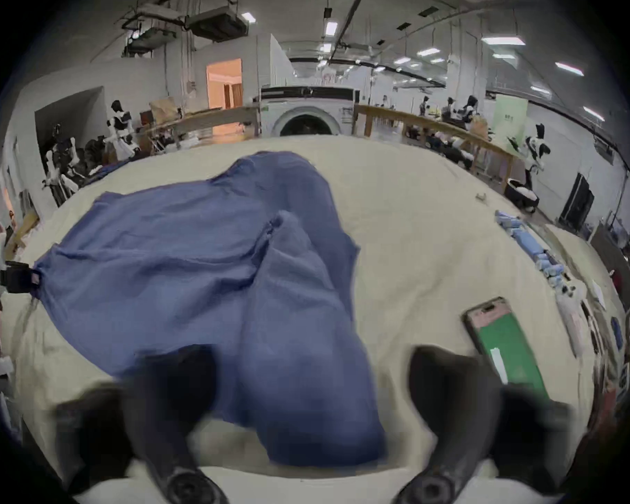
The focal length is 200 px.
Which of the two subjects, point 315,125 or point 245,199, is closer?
point 245,199

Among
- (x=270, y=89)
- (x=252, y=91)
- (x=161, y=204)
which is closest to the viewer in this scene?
(x=161, y=204)

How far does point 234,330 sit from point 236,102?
6681 millimetres

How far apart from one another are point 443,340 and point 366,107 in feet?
4.271

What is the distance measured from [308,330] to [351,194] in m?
0.263

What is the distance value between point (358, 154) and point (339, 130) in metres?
0.783

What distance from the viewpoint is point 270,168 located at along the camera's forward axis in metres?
0.294

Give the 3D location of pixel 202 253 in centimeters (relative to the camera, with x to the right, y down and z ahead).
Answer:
(-11.8, 0.2, 18.4)

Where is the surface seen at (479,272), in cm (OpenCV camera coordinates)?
(20.4, 2.5, 18.8)

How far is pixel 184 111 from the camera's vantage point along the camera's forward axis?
3.832 ft

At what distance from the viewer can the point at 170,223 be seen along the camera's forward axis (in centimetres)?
22.5

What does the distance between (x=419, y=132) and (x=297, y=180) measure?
19.854 ft

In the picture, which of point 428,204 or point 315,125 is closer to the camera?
point 428,204

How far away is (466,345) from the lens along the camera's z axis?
12.4cm

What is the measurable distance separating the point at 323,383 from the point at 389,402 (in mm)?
66

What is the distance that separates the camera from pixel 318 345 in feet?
0.278

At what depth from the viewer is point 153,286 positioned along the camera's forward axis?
152 millimetres

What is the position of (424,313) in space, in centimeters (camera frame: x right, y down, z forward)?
(9.6, 5.3, 15.0)

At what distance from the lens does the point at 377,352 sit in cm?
12.5

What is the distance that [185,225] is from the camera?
22.2cm

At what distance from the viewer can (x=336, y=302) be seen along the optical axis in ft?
0.341

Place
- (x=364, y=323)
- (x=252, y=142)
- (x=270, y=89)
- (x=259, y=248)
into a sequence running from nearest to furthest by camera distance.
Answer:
(x=364, y=323)
(x=259, y=248)
(x=252, y=142)
(x=270, y=89)

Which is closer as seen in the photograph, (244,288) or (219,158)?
(244,288)
